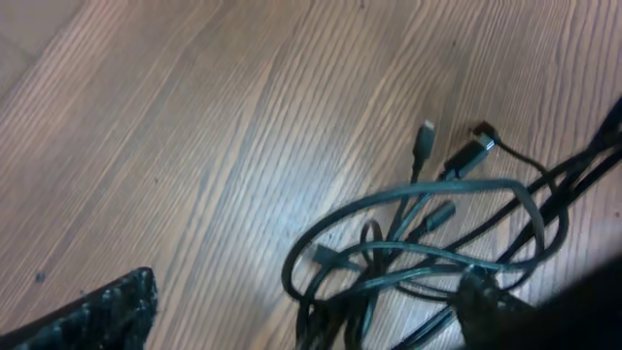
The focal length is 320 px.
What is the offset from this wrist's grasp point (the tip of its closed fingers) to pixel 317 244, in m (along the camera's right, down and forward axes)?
(0.006, 0.032, 0.204)

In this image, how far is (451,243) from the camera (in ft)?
0.97

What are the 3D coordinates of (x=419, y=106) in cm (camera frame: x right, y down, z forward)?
(11.5, -7.4, 33.8)

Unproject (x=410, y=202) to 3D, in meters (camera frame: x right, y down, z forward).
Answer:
(0.096, 0.027, 0.309)

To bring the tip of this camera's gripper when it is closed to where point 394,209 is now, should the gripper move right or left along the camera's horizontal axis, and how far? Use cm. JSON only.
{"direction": "right", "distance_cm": 8.1}

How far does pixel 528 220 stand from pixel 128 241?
386 mm

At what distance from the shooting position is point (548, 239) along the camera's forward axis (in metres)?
0.29

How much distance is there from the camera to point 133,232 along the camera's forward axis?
30.6 centimetres

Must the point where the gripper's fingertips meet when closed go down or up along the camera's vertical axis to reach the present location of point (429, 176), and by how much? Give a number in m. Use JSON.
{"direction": "up", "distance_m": 0.033}

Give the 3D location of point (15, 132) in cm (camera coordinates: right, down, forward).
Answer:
(-32.2, -4.6, 33.9)

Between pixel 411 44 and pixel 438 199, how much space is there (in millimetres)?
181

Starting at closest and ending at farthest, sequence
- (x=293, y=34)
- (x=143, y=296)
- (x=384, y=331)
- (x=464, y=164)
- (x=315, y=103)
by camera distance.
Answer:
(x=143, y=296) < (x=384, y=331) < (x=464, y=164) < (x=315, y=103) < (x=293, y=34)

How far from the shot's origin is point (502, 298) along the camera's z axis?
75 mm

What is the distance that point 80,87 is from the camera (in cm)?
35.4

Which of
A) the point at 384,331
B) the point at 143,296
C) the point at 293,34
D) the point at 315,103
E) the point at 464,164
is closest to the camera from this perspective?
the point at 143,296

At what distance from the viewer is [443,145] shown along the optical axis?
0.32 m

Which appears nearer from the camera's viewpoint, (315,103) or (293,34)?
(315,103)

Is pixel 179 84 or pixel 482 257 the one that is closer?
pixel 482 257

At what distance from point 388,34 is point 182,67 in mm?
240

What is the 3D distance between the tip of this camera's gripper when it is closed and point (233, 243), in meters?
0.22

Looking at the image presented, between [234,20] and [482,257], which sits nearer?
[482,257]

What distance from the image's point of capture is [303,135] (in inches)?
13.05

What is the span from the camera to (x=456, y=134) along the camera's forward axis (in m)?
0.33

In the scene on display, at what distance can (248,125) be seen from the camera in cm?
33.6

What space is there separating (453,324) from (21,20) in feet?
1.75

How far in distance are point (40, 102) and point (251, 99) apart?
9.34 inches

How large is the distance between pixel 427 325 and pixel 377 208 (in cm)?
11.1
